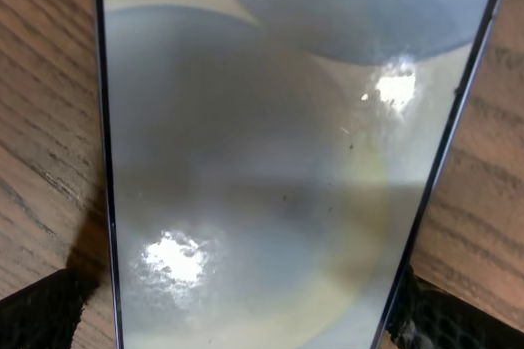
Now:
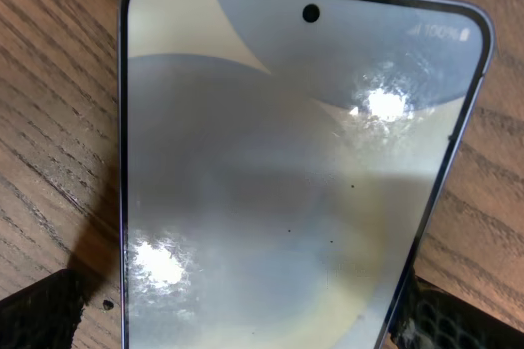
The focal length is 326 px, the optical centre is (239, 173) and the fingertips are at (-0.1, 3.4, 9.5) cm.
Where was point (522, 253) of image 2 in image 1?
out of view
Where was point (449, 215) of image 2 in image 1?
[447, 168]
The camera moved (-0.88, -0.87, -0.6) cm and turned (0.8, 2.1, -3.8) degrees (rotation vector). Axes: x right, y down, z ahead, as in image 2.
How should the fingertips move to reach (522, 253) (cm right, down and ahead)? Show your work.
Same point in image 1: out of view, so can't triangulate
Depth by eye ≈ 9.5 cm
Right of the camera = (x − centre x) × depth ÷ focal length = (522 − 239) × 9.5 ÷ 326 = 8.2 cm
Down from the camera = (y − centre y) × depth ÷ focal length = (253 − 173) × 9.5 ÷ 326 = 2.3 cm
Offset = (right, down, depth) − fingertips = (8.2, 2.3, 9.5) − (-0.1, 3.4, 9.5) = (8.3, -1.1, 0.0) cm
Between the fingers? no
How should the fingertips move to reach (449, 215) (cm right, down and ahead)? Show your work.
Same point in image 1: (447, 168)
Lens distortion: small
Without the rotation = (447, 168) rotated by (-0.8, -2.1, 3.8) degrees = (430, 186)
Shift in y = 186 − 215 = -29 px
Pixels from centre = 186 − 173 = 13 px
Depth = (focal length × move down − pixels from centre × move ahead) ÷ shift = (326 × (-0.87) − 13 × (-0.6)) ÷ (-29) = (-283.62 − (-7.8)) ÷ (-29) = -275.82 ÷ (-29) = 9.5 cm
Right of the camera = (x − centre x) × depth ÷ focal length = (449 − 239) × 9.5 ÷ 326 = 6.1 cm
Down from the camera = (y − centre y) × depth ÷ focal length = (215 − 173) × 9.5 ÷ 326 = 1.2 cm
Offset = (right, down, depth) − fingertips = (6.1, 1.2, 9.5) − (-0.1, 3.4, 9.5) = (6.2, -2.2, 0.0) cm
Between the fingers? no
